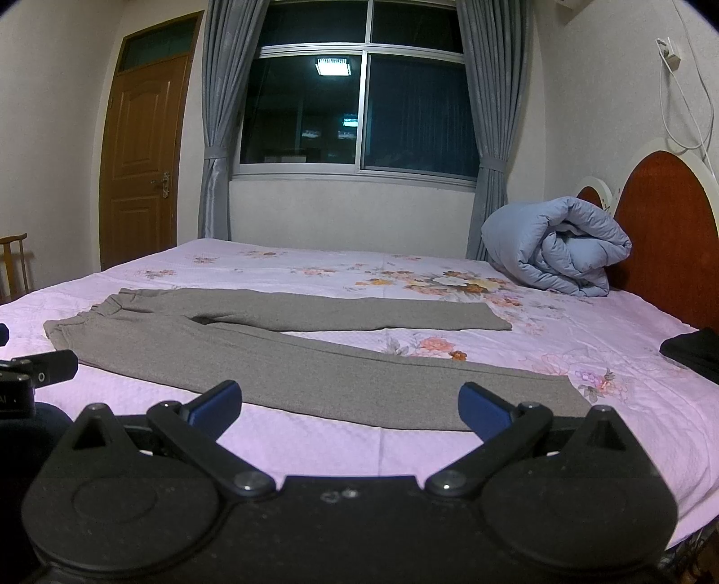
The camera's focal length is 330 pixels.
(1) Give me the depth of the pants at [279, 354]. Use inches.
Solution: 18.3 inches.
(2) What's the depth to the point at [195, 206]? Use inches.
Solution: 77.9 inches.
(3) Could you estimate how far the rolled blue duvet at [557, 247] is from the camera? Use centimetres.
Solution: 96.4 centimetres.
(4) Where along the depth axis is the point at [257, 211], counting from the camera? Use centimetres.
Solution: 199.3 centimetres.
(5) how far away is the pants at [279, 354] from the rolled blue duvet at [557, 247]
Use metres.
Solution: 0.976 metres.
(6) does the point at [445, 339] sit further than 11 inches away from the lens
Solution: Yes.
